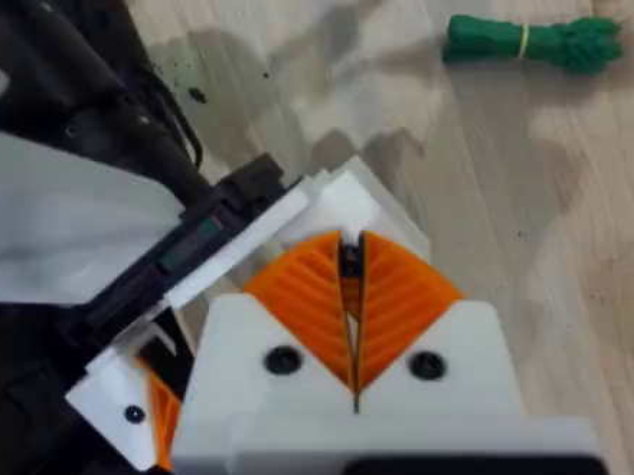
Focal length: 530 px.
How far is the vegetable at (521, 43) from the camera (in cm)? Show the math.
Actual span ≈ 10.0 cm
Edges: (444, 43), (621, 45)
Apparent span = √((621 − 444)² + (45 − 43)²) = 177 px
Distance = focal length × actual span / apparent span = 530 × 10.0 / 177 = 29.9 cm
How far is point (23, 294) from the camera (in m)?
0.179
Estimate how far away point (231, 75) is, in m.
0.375
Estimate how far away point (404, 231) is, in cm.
20.2
